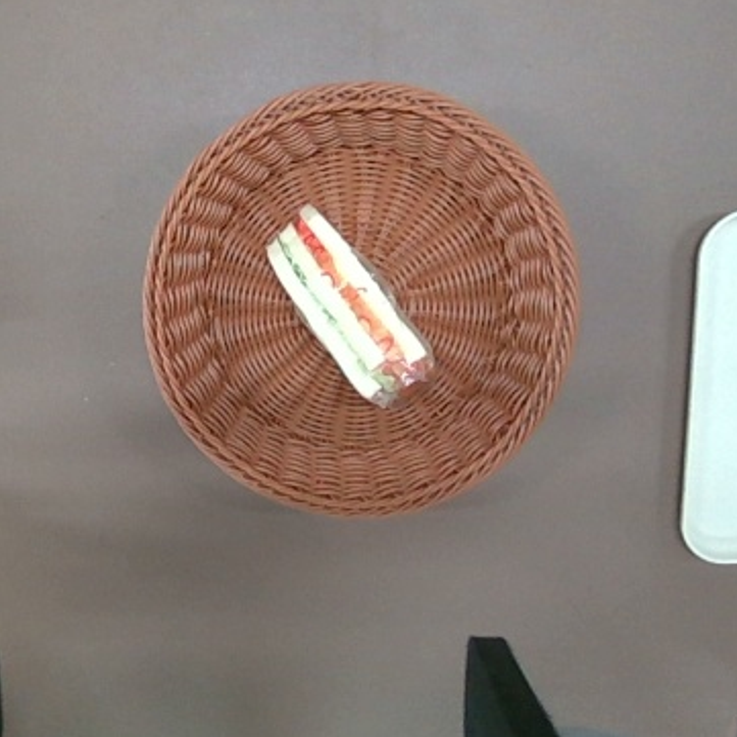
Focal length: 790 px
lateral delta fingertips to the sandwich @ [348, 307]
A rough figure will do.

5 centimeters to the right or so.

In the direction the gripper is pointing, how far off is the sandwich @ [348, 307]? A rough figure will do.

Approximately 34 centimeters.

